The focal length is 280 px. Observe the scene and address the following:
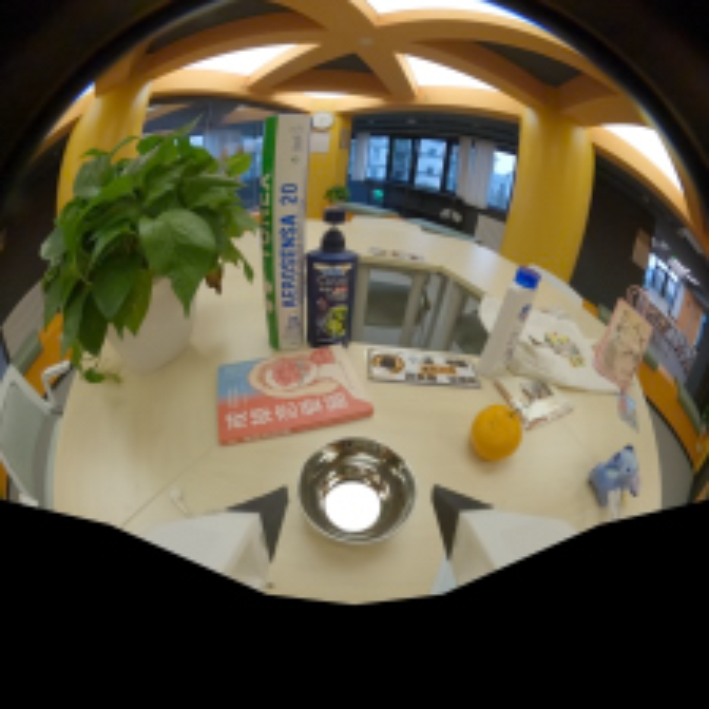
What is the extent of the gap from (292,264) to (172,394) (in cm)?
27.7

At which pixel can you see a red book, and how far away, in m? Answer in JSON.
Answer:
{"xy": [289, 397], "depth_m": 0.376}

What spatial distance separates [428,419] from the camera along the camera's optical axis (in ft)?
1.25

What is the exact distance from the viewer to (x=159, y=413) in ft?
1.09

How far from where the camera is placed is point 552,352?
0.55 m

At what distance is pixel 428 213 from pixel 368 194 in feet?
4.28

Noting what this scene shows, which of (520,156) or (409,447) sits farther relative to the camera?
(520,156)

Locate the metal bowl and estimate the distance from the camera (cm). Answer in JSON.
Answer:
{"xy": [356, 492], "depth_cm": 27.4}

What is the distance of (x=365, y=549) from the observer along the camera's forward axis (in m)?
0.23

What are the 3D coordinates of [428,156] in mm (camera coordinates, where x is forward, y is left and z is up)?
(4023, -1387, 3742)

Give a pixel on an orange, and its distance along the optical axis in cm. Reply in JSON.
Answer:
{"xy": [498, 432], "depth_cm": 30.0}

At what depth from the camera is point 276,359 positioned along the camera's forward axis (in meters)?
0.43

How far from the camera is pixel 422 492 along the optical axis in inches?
11.40

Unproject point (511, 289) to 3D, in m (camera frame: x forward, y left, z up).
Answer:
(0.371, -0.242, 0.104)

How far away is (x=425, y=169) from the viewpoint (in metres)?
4.20

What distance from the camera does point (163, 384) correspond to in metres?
0.38

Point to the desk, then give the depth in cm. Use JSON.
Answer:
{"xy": [144, 460], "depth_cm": 26.5}

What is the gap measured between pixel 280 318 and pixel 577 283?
10.274ft

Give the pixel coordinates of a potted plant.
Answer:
(140, 254)

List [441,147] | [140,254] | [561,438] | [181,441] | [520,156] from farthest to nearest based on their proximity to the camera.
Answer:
[441,147] > [520,156] > [561,438] > [181,441] > [140,254]

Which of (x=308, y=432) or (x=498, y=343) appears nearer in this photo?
(x=308, y=432)

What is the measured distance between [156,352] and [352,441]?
350 mm
